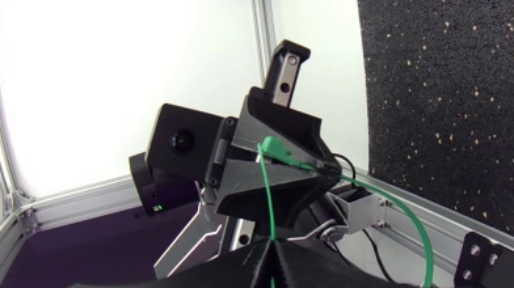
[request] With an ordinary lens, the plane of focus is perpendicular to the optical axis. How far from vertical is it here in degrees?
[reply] 17
